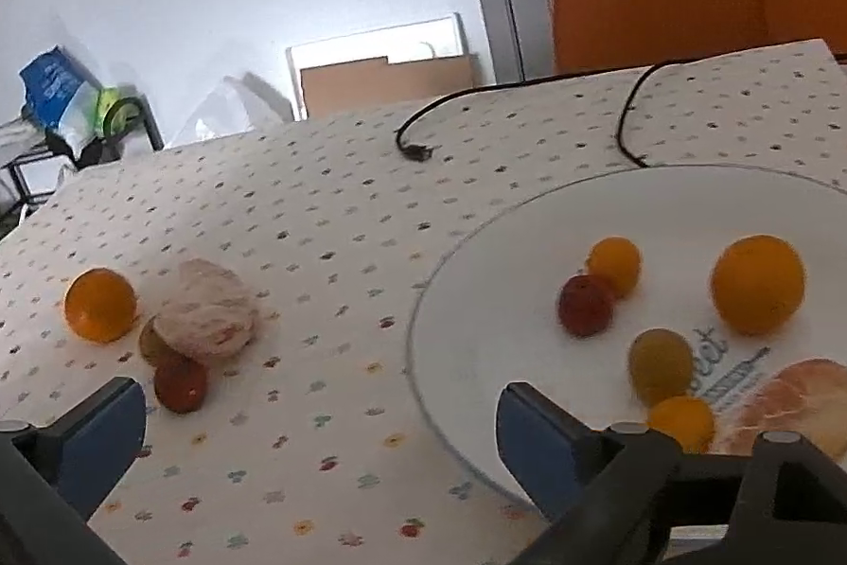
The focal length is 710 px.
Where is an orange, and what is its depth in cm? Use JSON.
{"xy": [101, 305], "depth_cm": 37.3}
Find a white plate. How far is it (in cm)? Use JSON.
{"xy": [487, 297], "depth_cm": 28.7}
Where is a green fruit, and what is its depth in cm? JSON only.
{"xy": [660, 361], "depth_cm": 22.5}
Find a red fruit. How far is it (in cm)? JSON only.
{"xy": [584, 305], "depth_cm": 27.0}
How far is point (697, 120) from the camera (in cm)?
41.2
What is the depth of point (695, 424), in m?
0.19
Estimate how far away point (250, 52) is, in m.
1.90
